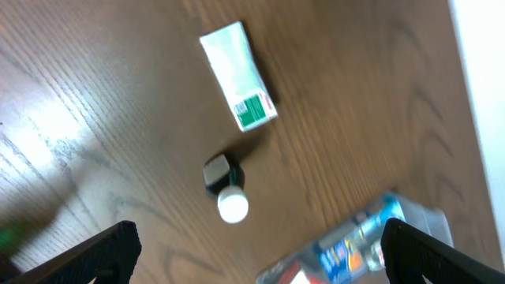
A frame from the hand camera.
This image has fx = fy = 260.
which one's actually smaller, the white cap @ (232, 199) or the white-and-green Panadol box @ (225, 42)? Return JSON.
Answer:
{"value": "white cap"}
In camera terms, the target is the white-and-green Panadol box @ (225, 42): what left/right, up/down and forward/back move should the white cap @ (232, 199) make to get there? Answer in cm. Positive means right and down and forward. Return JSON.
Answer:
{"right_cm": -1.1, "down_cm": -17.3, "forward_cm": 3.3}
